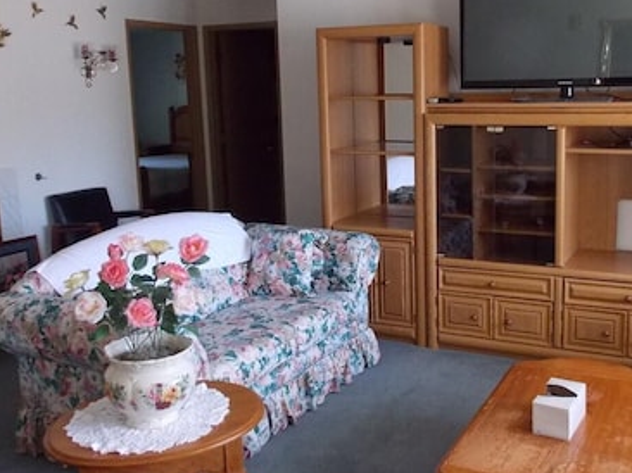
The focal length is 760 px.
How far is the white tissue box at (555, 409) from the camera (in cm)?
233.4
